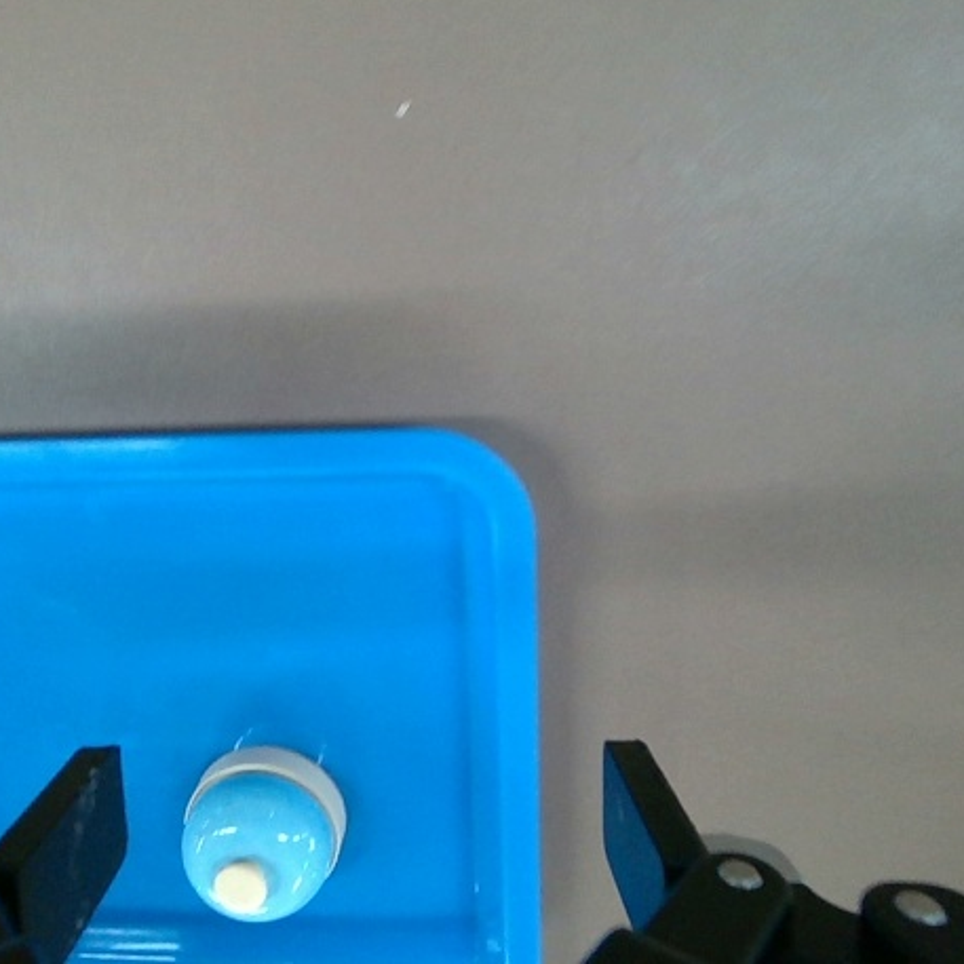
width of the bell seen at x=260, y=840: 2.4 inches
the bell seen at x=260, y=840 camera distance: 11.7 inches
